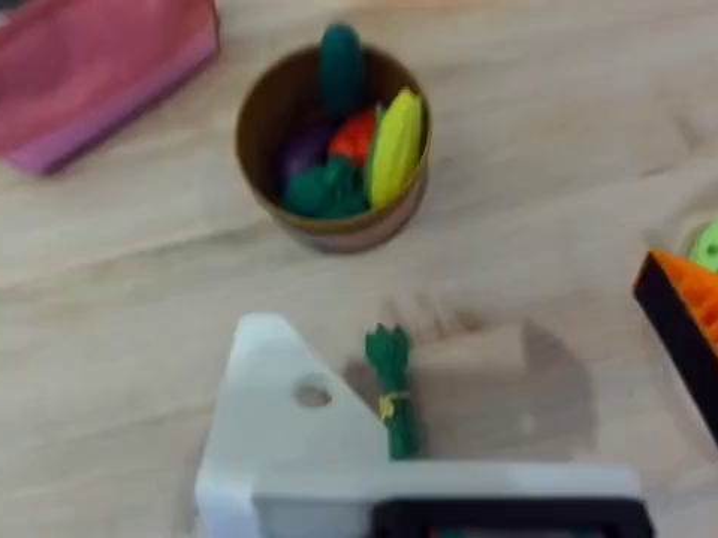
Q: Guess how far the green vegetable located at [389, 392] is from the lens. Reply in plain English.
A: Maybe 41 centimetres.
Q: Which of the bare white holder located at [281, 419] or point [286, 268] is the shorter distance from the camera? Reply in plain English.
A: Looks like the bare white holder located at [281, 419].
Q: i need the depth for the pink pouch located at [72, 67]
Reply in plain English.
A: The camera is 48 centimetres from the pink pouch located at [72, 67].
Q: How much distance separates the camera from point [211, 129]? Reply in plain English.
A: That's 54 centimetres.
